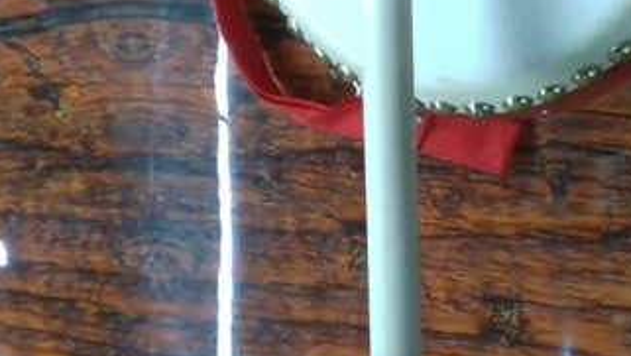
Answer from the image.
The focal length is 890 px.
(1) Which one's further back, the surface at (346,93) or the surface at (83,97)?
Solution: The surface at (83,97)
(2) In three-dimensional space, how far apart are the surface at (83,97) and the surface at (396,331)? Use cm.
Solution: 36.2 cm
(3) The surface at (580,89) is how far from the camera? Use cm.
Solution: 28.3 cm
